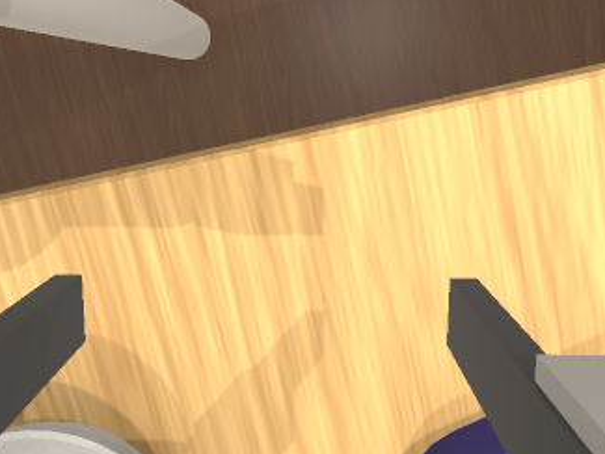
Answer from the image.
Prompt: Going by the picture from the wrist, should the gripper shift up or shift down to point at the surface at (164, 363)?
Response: down

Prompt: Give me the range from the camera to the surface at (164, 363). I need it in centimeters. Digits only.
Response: 19.9

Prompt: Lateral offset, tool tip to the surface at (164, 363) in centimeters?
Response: left 4.7

